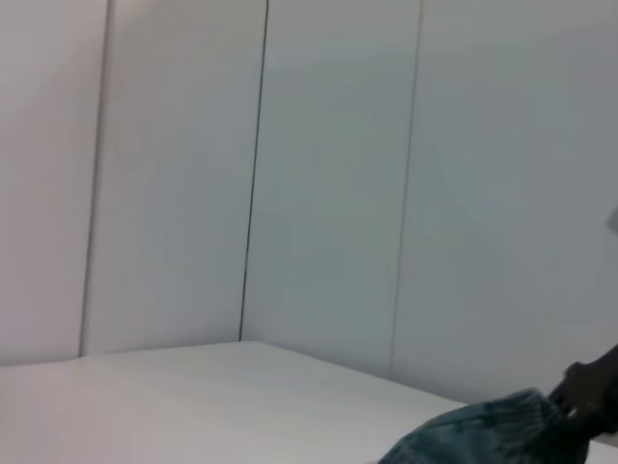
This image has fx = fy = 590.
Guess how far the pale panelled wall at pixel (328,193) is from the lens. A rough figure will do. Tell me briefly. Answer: Roughly 1214 mm from the viewpoint.
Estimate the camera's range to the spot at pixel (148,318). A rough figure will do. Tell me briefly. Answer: Depth: 1153 mm.
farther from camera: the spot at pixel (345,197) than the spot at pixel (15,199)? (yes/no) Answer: Yes.
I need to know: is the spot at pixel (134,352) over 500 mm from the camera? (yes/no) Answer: Yes.
